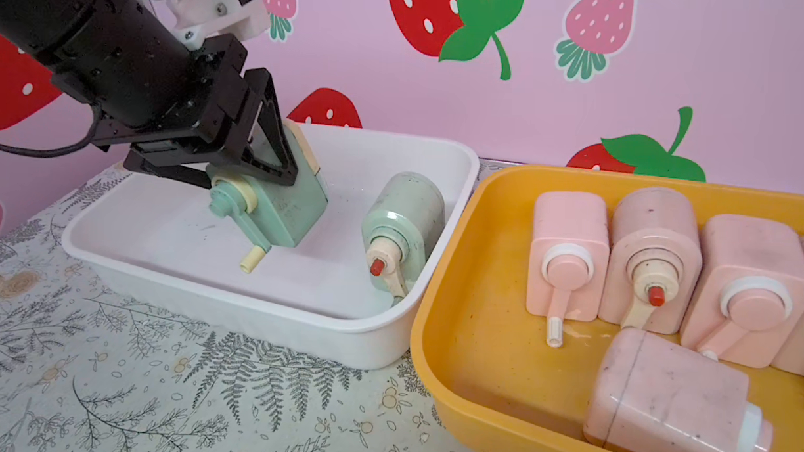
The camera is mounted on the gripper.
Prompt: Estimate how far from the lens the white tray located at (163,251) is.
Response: 48.9 centimeters

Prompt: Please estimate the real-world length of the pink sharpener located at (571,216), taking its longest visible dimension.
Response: 11.0 centimeters

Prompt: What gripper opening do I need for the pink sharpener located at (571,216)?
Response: 5.3 centimeters

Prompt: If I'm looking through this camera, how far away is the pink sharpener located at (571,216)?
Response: 32.8 centimeters

